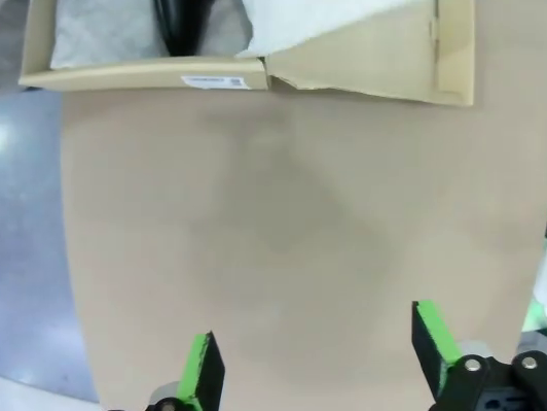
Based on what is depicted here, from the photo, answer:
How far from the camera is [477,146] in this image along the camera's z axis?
376mm

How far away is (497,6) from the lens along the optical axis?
0.341 m

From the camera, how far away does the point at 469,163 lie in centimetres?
38.0

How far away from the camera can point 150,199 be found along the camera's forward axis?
0.392 metres

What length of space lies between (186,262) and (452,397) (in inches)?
14.17

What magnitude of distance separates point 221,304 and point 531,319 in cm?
55.3

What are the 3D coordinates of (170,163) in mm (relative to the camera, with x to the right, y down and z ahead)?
(-110, -45, 384)

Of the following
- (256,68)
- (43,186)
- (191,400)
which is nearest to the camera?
(191,400)

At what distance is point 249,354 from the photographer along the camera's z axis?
0.429 metres

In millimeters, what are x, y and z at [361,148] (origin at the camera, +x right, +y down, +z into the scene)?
(92, -60, 379)

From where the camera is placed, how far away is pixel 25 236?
128.0 centimetres

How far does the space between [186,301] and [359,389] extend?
0.253 m

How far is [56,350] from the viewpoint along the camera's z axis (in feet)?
4.514

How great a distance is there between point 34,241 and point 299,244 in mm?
1332

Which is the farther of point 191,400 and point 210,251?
point 210,251

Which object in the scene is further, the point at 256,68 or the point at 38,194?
the point at 38,194

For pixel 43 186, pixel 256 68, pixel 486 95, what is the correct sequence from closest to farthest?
1. pixel 256 68
2. pixel 486 95
3. pixel 43 186

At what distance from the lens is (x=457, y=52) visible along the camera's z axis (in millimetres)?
335

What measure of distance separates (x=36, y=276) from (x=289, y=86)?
1435mm

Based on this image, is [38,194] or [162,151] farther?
[38,194]

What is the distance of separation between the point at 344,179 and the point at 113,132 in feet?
0.840

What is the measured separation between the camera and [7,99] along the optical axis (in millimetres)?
1176

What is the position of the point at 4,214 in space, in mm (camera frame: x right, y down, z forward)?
(-1119, 25, 1265)
